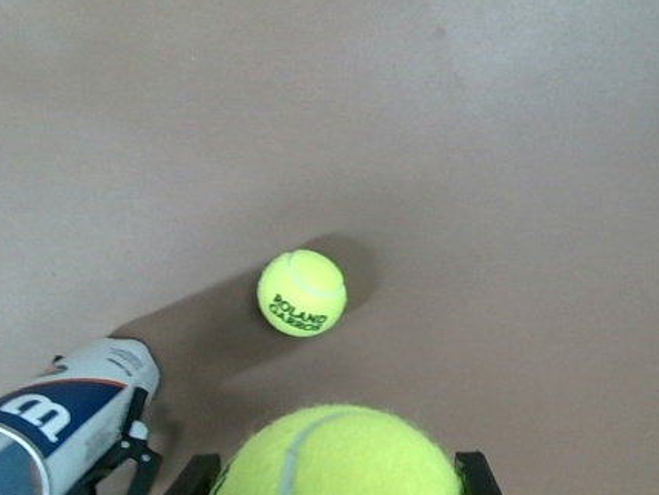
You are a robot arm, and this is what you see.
What's the depth of point (366,465) in this frame in mm? A rough figure will do. 111 millimetres from the camera.
Can you tell how far point (300,180) is from the camera in mm? A rough figure will do. 487 millimetres from the camera.
Quick one: depth of point (327,8) in mm? A rough figure will do. 456 millimetres or so.
If you measured from the camera, would point (582,53) or point (19,154) be closer? Point (582,53) is closer to the camera.
